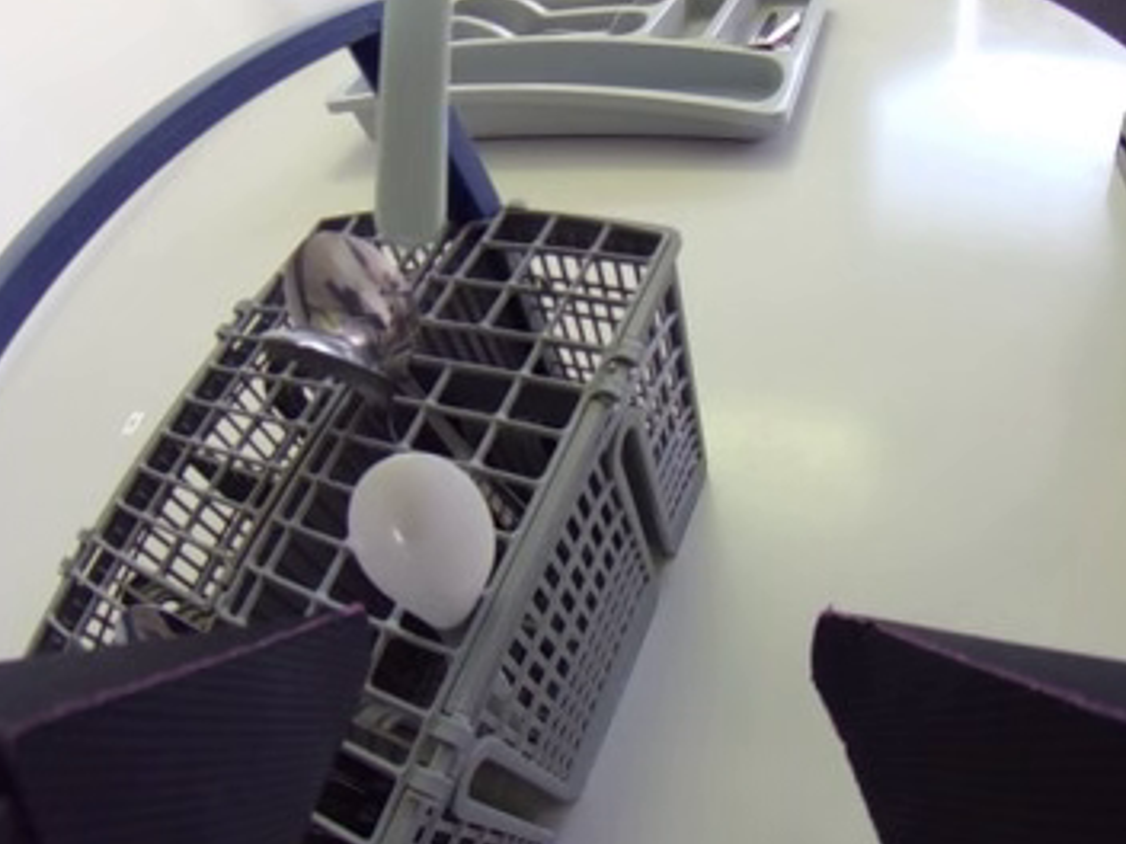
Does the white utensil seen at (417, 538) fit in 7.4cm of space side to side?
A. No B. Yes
B

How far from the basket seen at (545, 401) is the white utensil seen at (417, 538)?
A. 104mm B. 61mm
B

